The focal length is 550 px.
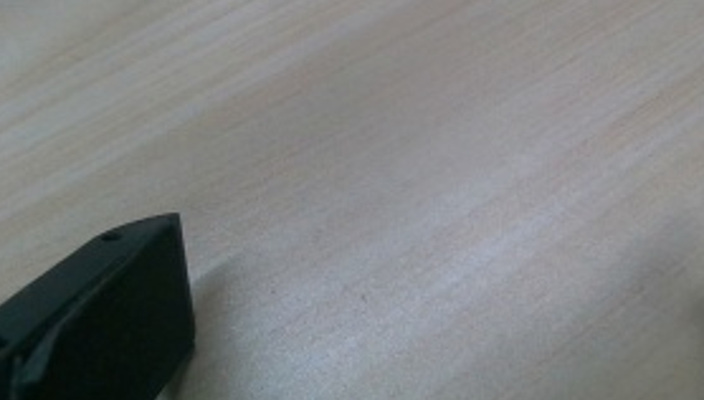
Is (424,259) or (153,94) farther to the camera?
(153,94)

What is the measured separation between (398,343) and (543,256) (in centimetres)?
3.3

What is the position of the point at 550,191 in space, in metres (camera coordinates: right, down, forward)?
(0.042, -0.002, 0.112)

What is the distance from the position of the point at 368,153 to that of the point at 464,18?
0.04m

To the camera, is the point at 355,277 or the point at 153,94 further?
the point at 153,94

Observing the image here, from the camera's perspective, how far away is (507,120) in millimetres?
121

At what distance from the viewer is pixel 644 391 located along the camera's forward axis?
0.307 ft

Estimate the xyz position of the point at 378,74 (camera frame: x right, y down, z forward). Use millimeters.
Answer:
(6, -29, 129)

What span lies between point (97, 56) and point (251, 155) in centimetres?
4.9

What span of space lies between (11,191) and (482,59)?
10.8 cm

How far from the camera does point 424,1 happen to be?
138 mm

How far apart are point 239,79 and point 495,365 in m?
0.09

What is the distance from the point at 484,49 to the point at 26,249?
10.9cm

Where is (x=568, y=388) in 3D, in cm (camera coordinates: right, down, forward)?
(3.9, 3.4, 9.5)

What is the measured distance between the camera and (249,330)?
10.5 cm

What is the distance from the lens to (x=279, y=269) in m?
0.11

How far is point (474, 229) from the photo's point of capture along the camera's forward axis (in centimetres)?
11.0

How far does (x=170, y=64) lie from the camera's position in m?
0.14

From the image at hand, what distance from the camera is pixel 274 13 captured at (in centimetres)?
13.9

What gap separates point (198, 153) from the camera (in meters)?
0.12

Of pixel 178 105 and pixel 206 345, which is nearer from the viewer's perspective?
pixel 206 345
